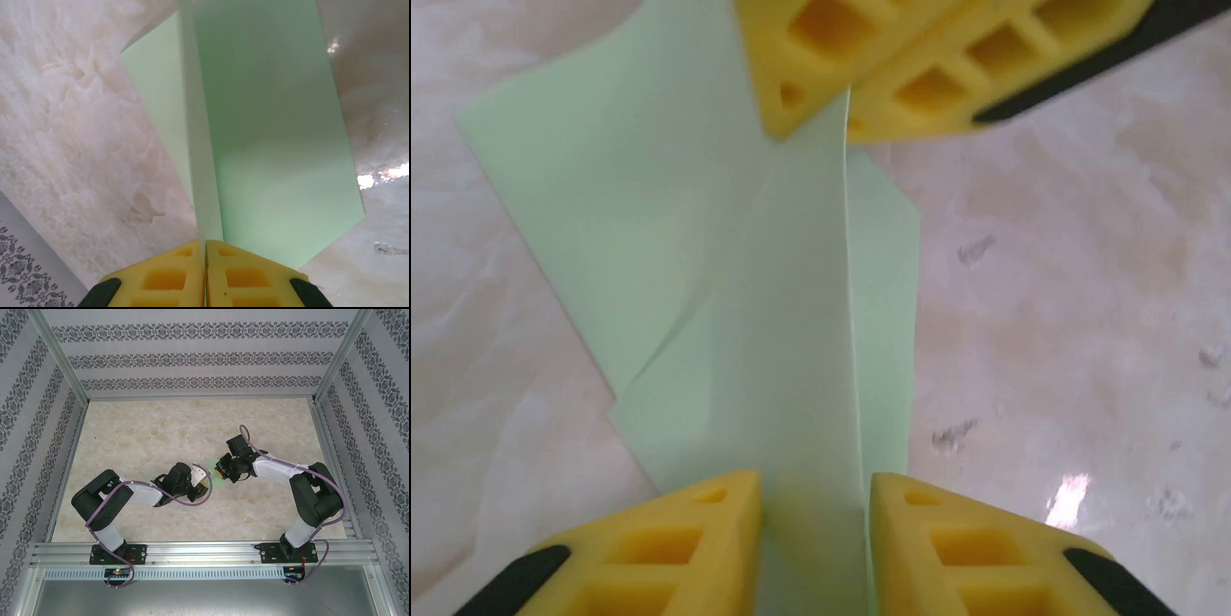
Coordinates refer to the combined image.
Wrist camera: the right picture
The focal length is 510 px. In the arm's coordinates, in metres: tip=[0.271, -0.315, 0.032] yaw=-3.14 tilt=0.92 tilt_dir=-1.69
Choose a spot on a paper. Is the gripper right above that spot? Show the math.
Paper: pixel (669, 192)
Spot straight below the gripper: (807, 501)
Error right in the image: about -0.039 m
Error up in the image: about 0.077 m
Image right, in the arm's axes = (cos(yaw), sin(yaw)) = (cos(-3.14), sin(-3.14)) = (-1.000, -0.002)
Image up, in the arm's axes = (-sin(yaw), cos(yaw)) = (0.002, -1.000)
Move = error right * image right + error up * image up = -0.039 * (-1.000, -0.002) + 0.077 * (0.002, -1.000) = (0.039, -0.077) m
Goal = tip + move = (0.271, -0.315) + (0.039, -0.077) = (0.310, -0.392) m
Length of the move = sqrt(0.039^2 + (-0.077)^2) = 0.086 m
Lined up (within 0.02 m)? 0.086 >= 0.02, so no
